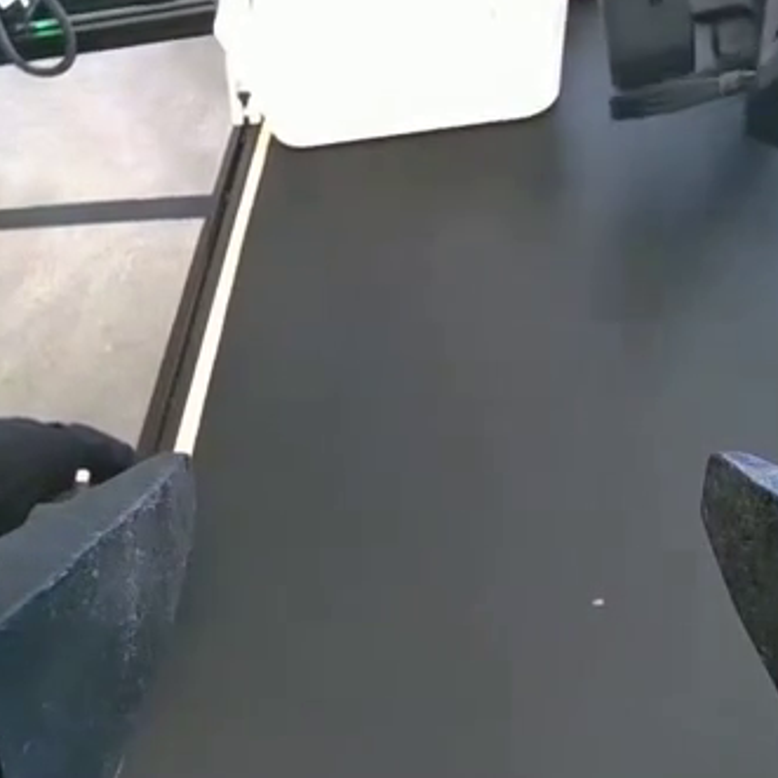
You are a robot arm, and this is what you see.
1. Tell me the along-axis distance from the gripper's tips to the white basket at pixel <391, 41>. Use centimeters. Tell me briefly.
38.6 cm or so.
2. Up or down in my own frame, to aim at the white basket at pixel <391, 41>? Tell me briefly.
Shift up, then it points at the white basket at pixel <391, 41>.
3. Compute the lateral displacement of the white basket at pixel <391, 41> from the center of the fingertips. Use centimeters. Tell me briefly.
Roughly 1.6 cm left.
